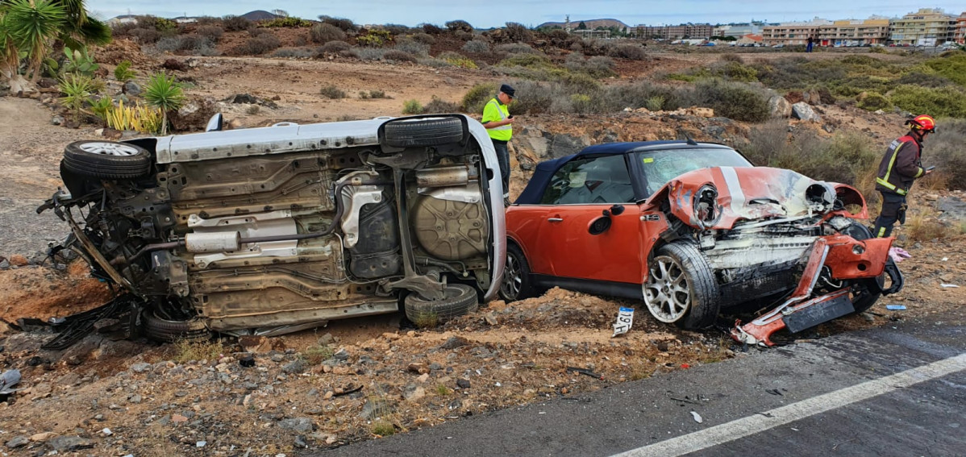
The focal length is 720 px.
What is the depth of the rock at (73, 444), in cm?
394.7
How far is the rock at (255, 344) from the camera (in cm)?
600.0
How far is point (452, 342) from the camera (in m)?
5.340
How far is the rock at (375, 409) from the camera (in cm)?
429.3
